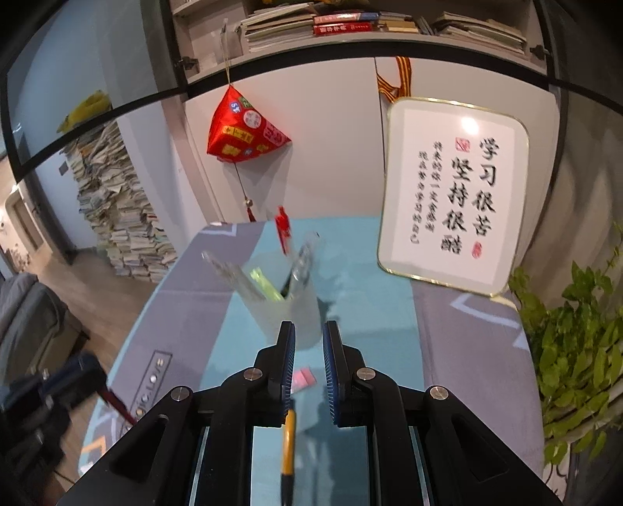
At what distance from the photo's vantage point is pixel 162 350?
0.921 ft

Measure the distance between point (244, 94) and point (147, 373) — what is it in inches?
24.19

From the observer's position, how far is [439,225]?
0.879ft

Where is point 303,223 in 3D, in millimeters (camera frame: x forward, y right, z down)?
(450, -11, -80)

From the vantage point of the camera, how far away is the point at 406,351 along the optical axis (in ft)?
0.774

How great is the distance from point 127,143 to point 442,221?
87.0cm

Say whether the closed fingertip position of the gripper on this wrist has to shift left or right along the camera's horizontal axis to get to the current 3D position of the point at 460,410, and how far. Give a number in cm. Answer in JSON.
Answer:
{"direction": "right", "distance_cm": 4.9}

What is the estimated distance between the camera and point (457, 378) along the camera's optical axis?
19.7 cm

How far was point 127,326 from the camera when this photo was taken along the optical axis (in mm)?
1019

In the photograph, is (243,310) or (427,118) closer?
(427,118)

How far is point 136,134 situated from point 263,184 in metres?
0.456

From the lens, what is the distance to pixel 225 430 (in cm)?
5.1

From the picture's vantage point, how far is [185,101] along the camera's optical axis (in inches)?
19.65

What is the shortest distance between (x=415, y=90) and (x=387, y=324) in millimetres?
497

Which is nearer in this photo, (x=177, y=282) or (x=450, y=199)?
(x=450, y=199)

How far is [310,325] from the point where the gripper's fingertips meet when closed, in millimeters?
114

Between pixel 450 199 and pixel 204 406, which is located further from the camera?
pixel 450 199

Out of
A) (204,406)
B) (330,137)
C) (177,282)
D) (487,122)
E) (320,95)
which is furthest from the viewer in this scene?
(330,137)

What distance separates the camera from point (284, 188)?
64.8cm

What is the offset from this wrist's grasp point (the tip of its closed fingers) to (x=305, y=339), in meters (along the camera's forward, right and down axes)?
(0.121, -0.006, 0.043)

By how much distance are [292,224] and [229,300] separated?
0.196 metres

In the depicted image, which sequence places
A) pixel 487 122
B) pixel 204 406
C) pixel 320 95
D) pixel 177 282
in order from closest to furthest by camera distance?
1. pixel 204 406
2. pixel 487 122
3. pixel 177 282
4. pixel 320 95

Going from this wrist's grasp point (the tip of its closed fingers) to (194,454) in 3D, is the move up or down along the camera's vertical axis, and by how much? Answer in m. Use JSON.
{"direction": "down", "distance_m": 0.020}

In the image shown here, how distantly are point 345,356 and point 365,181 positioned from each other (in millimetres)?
568

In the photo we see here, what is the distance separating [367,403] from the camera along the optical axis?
0.236ft

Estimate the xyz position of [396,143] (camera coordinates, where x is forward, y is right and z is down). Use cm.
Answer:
(26.3, 11.1, -15.7)

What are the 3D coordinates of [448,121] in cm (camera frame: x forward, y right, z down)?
(21.9, 17.1, -17.8)
